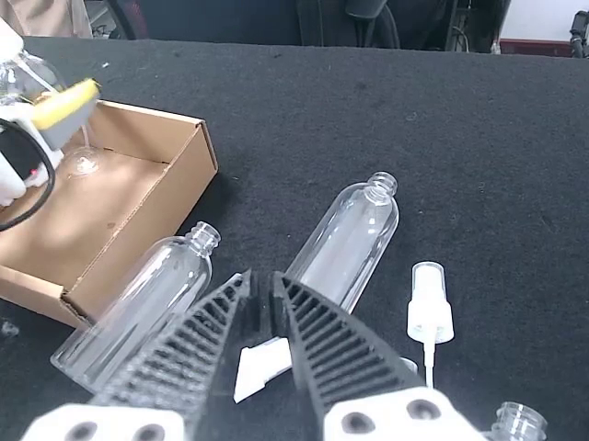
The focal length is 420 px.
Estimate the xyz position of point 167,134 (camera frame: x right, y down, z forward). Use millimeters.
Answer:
(-86, -58, 295)

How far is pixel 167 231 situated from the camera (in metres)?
0.269

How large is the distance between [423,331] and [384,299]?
35 millimetres

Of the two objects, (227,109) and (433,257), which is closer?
(433,257)

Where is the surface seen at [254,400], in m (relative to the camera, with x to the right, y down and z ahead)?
(-0.018, 0.093, 0.213)

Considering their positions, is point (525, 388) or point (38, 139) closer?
point (525, 388)

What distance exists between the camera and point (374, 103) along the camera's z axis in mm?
339

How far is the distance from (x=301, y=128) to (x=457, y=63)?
0.148 metres

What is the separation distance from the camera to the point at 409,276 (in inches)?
9.64

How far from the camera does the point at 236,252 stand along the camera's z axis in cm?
26.9

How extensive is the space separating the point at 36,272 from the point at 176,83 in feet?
0.672

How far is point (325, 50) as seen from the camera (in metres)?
0.390

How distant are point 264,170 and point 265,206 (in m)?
0.034

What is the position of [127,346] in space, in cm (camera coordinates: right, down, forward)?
(-8.5, 6.8, 22.0)

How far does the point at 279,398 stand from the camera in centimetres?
21.2

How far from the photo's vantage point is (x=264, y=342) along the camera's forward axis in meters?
0.224

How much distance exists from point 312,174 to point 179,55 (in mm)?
212

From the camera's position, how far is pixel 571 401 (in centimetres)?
19.7

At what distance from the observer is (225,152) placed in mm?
325

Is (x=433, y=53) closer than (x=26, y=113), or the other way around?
(x=26, y=113)

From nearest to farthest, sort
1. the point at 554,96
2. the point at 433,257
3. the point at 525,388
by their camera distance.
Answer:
the point at 525,388
the point at 433,257
the point at 554,96

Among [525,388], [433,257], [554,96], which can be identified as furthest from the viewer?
[554,96]

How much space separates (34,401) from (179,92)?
26.5 cm
